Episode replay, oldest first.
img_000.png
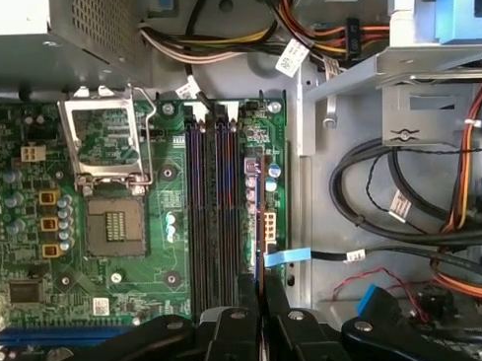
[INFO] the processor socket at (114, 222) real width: 40 mm
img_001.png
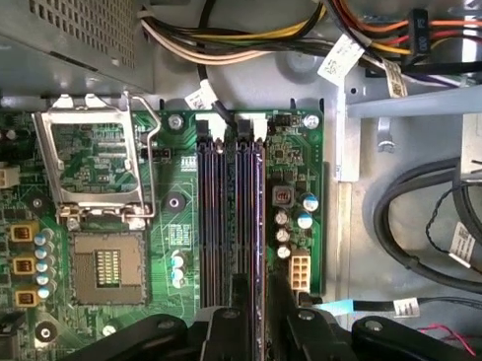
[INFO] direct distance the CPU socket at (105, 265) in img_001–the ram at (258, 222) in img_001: 90 mm
